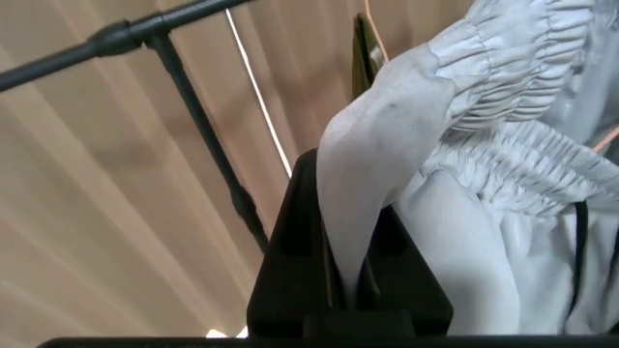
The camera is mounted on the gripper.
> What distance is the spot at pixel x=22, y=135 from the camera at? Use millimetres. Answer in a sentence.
Along the camera's viewing axis, the spot at pixel x=22, y=135 is 626 millimetres out.
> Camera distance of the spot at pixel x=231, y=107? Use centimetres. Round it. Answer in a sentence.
The distance from the camera to the spot at pixel x=231, y=107 is 72 centimetres.
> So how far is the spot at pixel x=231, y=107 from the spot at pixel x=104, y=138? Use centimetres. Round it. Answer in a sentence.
The Euclidean distance from the spot at pixel x=231, y=107 to the spot at pixel x=104, y=138 measures 28 centimetres.
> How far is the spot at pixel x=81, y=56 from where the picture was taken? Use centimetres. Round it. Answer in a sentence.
From where the picture was taken, the spot at pixel x=81, y=56 is about 34 centimetres away.
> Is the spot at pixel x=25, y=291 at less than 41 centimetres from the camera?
nope
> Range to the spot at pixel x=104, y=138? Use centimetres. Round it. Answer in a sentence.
In this image, the depth of the spot at pixel x=104, y=138 is roughly 68 centimetres.
